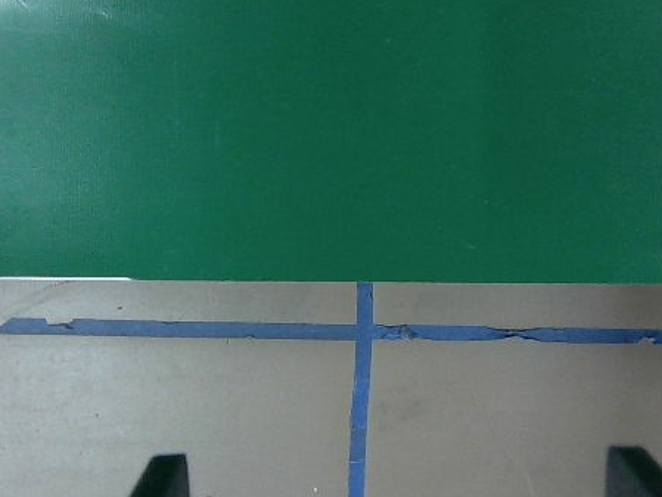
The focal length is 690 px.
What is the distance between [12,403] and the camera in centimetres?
42.9

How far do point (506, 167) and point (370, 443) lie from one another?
0.669 ft

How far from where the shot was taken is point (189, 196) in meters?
0.336

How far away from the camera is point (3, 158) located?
331mm

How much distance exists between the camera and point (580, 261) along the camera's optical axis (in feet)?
1.138

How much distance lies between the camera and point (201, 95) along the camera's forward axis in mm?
328

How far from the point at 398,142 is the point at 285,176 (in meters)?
0.058

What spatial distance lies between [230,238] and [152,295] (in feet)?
0.338

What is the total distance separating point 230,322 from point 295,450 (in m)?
0.093

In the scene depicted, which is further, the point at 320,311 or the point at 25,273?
the point at 320,311

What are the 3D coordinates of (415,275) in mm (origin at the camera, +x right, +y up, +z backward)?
(42, -13, -346)

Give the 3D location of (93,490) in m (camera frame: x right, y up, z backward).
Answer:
(-0.150, -0.152, -0.443)

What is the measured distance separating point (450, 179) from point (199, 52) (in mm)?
136

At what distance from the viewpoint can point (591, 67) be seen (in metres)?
0.330

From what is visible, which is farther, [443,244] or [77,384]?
[77,384]

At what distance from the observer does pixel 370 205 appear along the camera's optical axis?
1.114 feet

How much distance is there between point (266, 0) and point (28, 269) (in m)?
0.174

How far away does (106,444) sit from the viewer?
1.432ft

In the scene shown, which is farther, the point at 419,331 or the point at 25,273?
the point at 419,331

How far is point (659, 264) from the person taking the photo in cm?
34.8

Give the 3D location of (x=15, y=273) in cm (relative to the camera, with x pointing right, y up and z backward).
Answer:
(-15.5, -1.2, -34.1)
